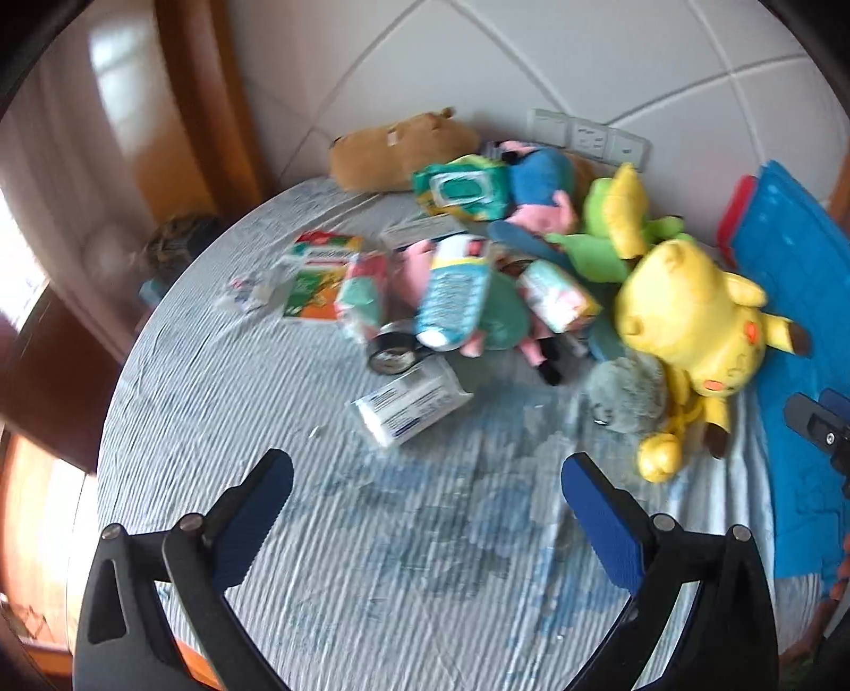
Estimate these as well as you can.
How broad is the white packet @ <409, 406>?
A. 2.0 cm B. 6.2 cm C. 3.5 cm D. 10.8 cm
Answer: B.
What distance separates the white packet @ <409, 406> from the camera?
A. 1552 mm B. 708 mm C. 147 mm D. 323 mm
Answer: D.
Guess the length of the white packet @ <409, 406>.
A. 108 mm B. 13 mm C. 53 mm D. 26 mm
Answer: A.
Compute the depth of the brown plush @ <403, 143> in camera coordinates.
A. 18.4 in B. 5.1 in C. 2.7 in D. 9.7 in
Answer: A.
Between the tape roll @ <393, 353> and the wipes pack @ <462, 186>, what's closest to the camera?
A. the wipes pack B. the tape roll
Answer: B.
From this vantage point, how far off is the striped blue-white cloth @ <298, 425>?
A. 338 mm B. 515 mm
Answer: A.
